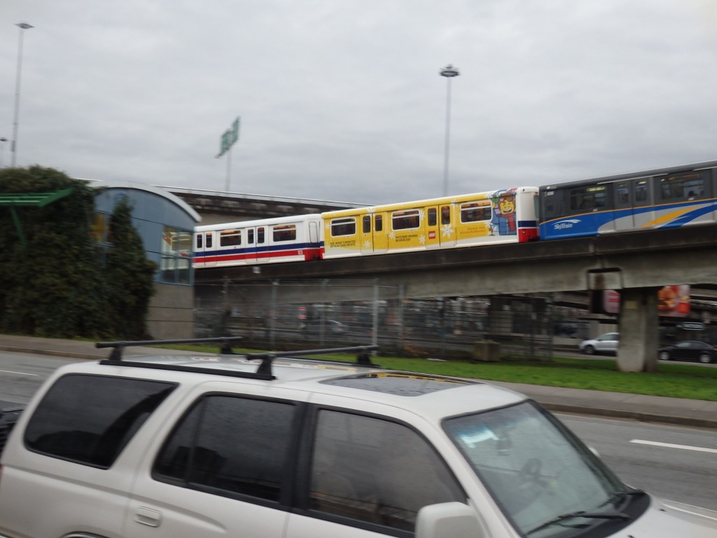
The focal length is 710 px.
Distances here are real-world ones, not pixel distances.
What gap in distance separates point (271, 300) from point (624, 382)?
16.1 meters

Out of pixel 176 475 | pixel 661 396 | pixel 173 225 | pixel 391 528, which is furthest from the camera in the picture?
pixel 173 225

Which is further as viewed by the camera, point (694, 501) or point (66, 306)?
point (66, 306)

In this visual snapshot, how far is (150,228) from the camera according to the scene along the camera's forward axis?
32.8 m

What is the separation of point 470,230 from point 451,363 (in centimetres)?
727

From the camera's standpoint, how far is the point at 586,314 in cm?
7212

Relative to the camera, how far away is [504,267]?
29.9 metres

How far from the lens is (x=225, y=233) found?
136 ft

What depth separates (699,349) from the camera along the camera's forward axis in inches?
1746

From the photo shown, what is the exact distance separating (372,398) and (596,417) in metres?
12.2

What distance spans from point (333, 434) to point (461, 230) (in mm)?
28448

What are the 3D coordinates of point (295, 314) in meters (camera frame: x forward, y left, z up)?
(30.14, 2.65, -1.94)

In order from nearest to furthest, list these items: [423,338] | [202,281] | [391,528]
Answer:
[391,528] → [423,338] → [202,281]

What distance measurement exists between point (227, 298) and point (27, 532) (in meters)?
29.5

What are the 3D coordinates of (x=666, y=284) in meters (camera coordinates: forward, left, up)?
(26.09, -11.26, -0.58)

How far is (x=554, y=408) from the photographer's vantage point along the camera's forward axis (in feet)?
47.2

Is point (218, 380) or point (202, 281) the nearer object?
point (218, 380)

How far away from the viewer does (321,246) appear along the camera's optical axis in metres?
37.2

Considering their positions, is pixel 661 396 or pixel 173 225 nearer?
pixel 661 396

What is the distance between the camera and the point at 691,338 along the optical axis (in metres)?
59.8

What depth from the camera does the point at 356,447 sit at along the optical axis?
2904mm

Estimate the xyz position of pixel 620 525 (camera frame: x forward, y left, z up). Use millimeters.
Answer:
(2908, -1070, -1044)

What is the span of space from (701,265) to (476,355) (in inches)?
346
